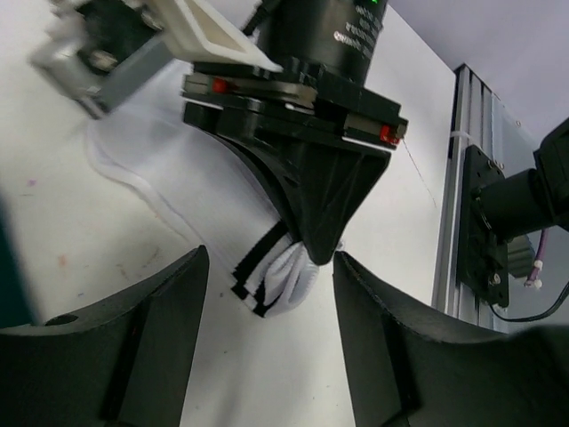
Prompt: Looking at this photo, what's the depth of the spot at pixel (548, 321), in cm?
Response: That's 39.4 centimetres.

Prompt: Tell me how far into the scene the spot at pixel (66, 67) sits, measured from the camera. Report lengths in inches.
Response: About 4.0 inches from the camera.

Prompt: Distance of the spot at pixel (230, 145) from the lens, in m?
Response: Maybe 0.171 metres.

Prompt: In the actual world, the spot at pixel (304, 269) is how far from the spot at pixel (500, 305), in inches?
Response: I get 9.5 inches.

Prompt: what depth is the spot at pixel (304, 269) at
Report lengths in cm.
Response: Maybe 21.4 centimetres.

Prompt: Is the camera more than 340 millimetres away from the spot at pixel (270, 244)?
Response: nope

